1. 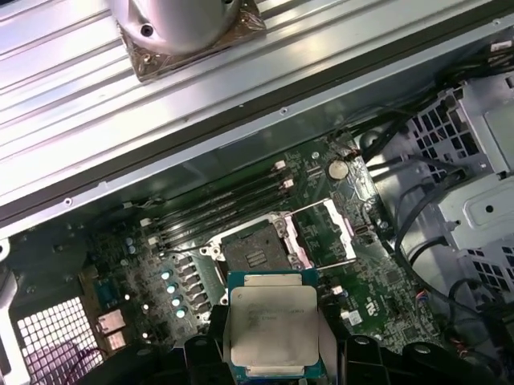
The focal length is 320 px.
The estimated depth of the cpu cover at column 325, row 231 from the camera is 32.9cm.
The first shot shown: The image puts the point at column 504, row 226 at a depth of 24.6cm.
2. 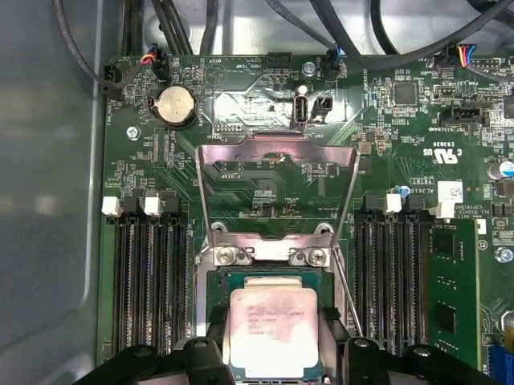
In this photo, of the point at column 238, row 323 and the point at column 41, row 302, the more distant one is the point at column 238, row 323.
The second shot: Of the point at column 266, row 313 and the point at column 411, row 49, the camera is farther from the point at column 411, row 49.
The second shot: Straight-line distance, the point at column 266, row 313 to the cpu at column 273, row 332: 1.0cm.
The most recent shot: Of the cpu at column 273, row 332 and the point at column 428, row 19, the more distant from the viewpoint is the point at column 428, row 19.
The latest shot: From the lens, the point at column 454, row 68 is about 17.1cm away.
